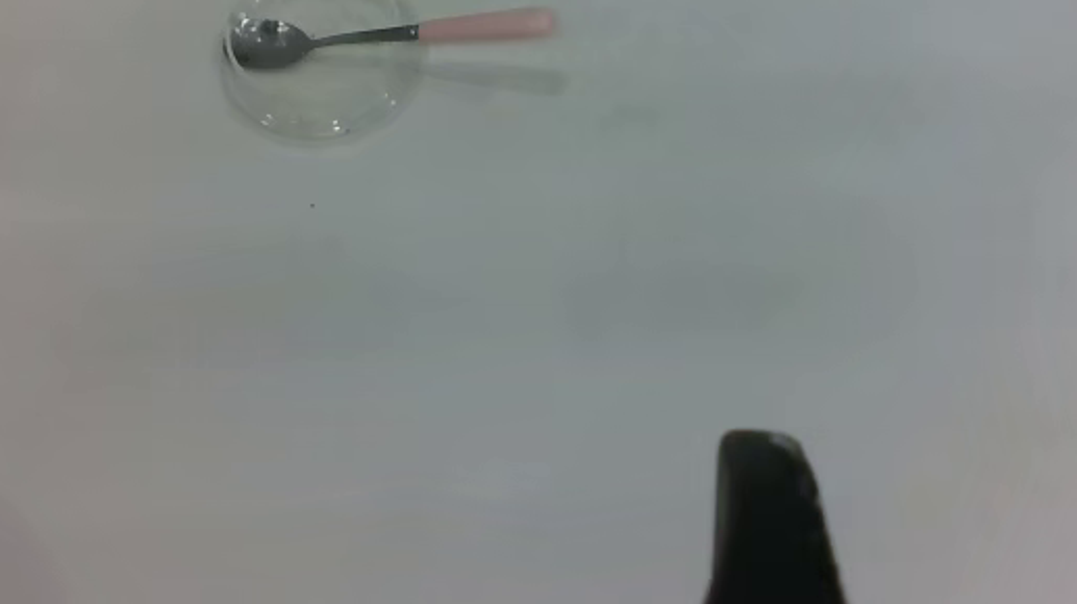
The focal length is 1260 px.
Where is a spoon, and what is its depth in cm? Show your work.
Position in the image: (263, 42)
Endpoints: (230, 45), (552, 32)
Apparent size = √((552 − 230)² + (45 − 32)²) = 322 px
True size ≈ 14.0 cm
Depth = focal length × true size ÷ apparent size = 1260 × 14.0 ÷ 322 = 54.8 cm
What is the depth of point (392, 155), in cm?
52.7
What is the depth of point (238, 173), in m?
0.523
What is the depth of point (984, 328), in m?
0.490
